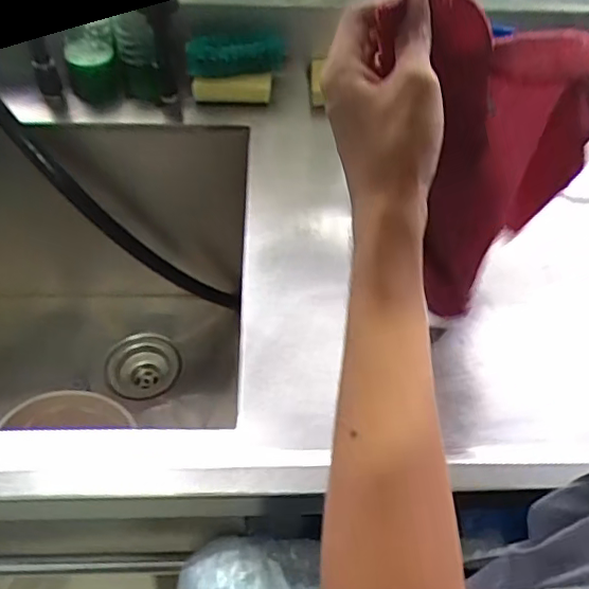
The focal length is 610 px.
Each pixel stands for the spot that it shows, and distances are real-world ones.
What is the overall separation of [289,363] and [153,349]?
0.480 metres

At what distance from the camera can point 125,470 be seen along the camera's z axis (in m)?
0.486

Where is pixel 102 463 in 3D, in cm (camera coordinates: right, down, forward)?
(-15.4, 13.6, 48.9)

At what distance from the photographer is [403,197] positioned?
0.996ft

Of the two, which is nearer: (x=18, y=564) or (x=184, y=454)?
(x=184, y=454)

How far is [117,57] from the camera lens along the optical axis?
0.764 meters

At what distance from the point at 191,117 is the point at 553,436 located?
56.8 centimetres

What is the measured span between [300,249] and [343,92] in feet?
1.078

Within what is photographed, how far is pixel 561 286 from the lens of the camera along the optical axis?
0.643 meters

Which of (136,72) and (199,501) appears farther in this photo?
(136,72)

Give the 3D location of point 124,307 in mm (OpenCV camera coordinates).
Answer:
(-283, 22, 1015)

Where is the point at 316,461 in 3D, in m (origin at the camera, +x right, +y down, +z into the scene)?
(0.018, 0.137, 0.501)

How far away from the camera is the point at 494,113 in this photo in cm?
41.5

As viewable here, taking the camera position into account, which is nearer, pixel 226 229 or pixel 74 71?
pixel 74 71

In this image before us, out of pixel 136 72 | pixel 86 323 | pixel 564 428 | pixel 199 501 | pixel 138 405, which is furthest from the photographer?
pixel 86 323

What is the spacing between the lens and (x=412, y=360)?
0.292 metres

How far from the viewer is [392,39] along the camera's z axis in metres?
0.347

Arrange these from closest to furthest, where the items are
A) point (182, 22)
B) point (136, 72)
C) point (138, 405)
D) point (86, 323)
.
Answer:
point (182, 22)
point (136, 72)
point (138, 405)
point (86, 323)

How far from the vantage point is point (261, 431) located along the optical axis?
51.4 cm

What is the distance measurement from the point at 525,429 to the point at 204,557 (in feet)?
1.329

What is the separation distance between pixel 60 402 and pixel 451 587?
0.668m

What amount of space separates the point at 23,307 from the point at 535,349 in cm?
81.6

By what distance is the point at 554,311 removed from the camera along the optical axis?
2.049 ft
